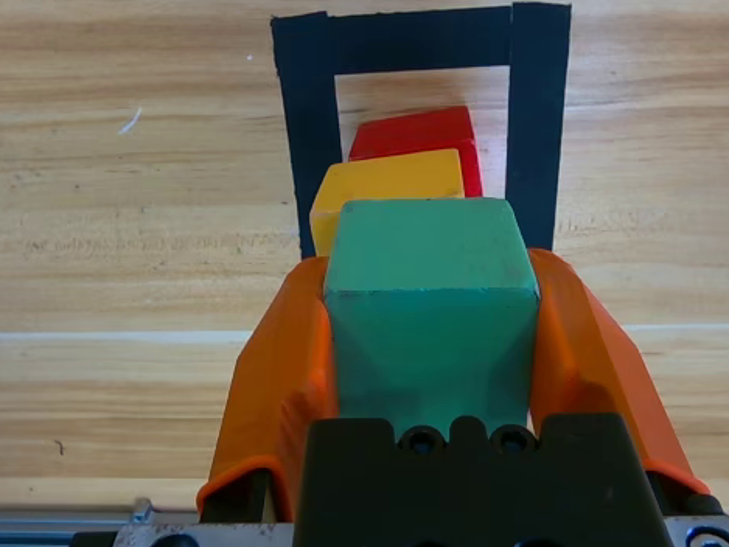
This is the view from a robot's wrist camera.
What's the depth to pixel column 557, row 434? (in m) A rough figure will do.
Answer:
about 0.08 m
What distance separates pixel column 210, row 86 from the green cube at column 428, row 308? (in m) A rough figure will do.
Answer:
about 0.15 m
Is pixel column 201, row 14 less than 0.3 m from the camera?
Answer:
yes
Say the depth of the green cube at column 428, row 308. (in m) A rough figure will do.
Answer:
about 0.11 m
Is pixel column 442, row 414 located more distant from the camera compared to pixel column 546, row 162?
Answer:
no
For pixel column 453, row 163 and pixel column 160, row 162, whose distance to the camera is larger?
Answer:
pixel column 160, row 162
